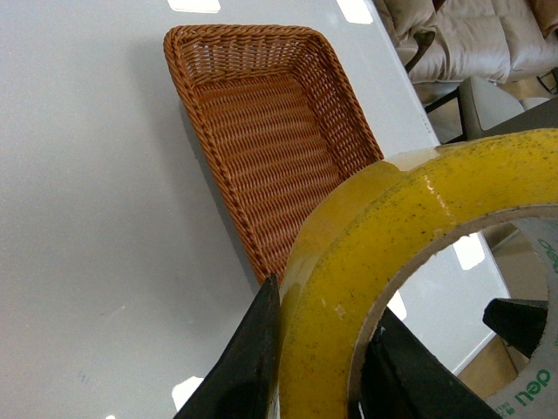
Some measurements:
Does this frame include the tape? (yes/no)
Yes.
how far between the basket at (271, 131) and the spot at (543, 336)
About 15.1 in.
